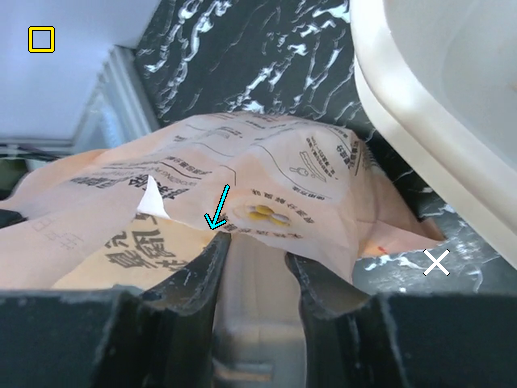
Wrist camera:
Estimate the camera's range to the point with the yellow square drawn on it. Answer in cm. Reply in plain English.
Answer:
Its depth is about 48.1 centimeters.
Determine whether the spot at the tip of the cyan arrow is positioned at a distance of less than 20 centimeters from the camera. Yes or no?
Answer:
yes
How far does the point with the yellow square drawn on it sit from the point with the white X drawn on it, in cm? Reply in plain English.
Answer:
About 60.8 centimeters apart.
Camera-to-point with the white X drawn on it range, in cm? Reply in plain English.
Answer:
Around 25.6 centimeters.
